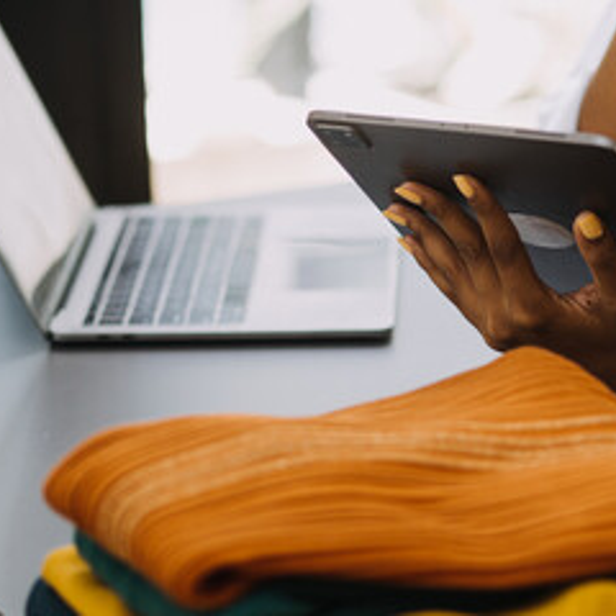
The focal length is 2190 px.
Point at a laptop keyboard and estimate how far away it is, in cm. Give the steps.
Pixel: (178, 270)
Opposite edges: (93, 299), (257, 247)
Apparent size = √((257 − 93)² + (299 − 247)²) = 172 px
Physical size ≈ 13.6 cm
Distance from the camera = focal length × physical size / apparent size = 2190 × 13.6 / 172 = 173.2 cm
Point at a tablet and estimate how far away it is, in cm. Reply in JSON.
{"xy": [540, 198], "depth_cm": 130.8}
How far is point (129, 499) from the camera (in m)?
1.026
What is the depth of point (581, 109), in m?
1.929
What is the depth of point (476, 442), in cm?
106.5
